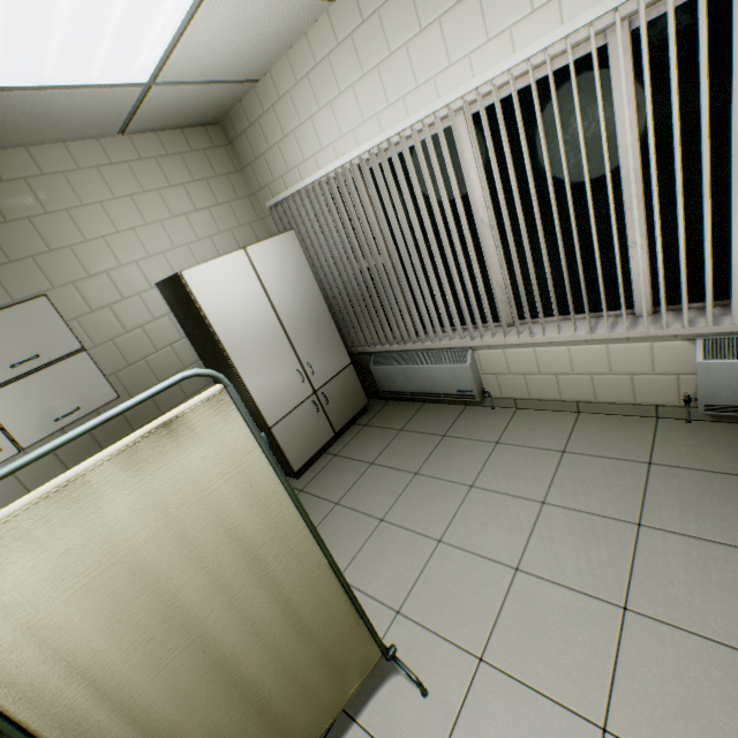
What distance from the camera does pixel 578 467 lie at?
2.51m

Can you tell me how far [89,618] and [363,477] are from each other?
2.36 metres

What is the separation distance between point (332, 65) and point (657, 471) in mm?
3558

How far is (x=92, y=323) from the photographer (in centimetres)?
295

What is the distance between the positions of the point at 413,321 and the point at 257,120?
2.36 meters

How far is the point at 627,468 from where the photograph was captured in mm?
2355

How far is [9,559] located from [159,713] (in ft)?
2.25

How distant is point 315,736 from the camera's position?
154cm

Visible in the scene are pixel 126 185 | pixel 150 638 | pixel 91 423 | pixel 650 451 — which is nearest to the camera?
pixel 91 423

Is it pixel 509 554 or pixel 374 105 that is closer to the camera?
pixel 509 554

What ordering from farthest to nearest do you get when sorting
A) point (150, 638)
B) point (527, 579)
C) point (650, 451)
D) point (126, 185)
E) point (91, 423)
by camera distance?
point (126, 185)
point (650, 451)
point (527, 579)
point (150, 638)
point (91, 423)

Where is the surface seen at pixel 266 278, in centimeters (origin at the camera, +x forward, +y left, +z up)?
(332, 92, 82)

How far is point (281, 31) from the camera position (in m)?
2.56

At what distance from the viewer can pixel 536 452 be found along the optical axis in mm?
2766

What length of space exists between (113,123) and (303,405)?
273cm

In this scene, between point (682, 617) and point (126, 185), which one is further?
point (126, 185)

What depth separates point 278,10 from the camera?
2.32m

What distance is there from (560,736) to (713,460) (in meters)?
1.75

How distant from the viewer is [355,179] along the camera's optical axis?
2.99m

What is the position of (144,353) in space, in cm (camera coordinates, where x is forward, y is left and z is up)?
(321, 195, 14)

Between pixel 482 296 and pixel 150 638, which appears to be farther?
pixel 482 296

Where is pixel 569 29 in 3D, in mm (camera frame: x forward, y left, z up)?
(1819, -986, 1674)

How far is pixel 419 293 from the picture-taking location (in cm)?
326
